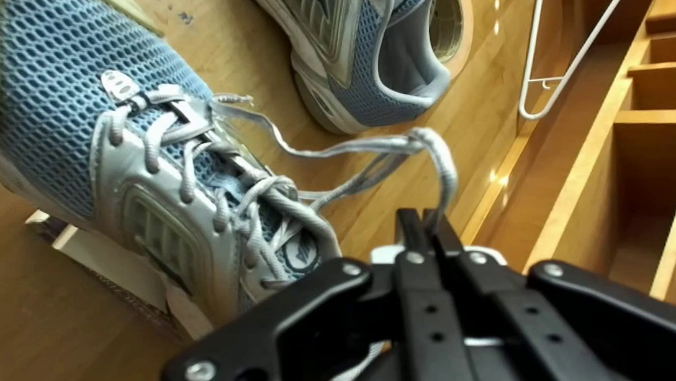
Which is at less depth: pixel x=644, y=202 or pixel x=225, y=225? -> pixel x=225, y=225
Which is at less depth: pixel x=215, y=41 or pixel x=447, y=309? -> pixel x=447, y=309
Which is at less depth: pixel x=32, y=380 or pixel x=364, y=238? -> pixel x=32, y=380
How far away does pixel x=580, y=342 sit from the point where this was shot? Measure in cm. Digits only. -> 8.7
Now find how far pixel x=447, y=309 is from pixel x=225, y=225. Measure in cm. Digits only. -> 10.8
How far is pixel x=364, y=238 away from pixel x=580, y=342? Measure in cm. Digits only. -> 37.5
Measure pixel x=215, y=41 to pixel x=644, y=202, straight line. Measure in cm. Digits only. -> 47.0
